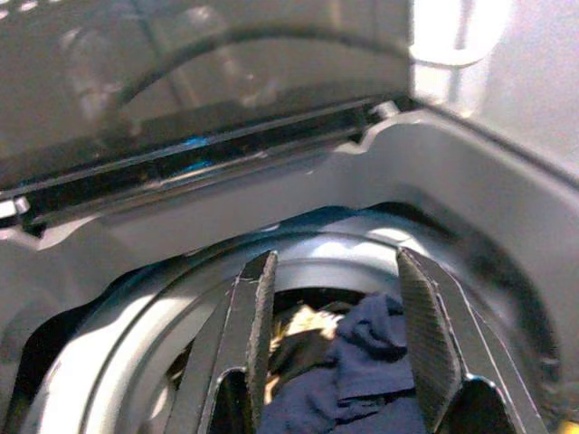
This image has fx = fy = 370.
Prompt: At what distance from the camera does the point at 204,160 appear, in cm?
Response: About 31.7 centimeters.

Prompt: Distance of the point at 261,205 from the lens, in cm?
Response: About 34.5 centimeters.

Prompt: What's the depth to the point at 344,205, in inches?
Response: About 14.9 inches.

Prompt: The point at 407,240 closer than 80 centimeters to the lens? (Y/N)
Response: Y.

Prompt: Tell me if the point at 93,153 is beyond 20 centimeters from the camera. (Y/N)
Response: Y.

